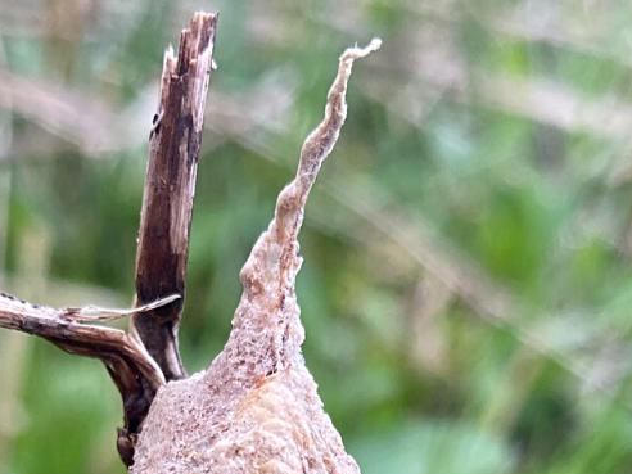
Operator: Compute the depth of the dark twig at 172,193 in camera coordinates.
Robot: 8.7 centimeters
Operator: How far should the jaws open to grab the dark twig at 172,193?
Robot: 0.2 centimeters
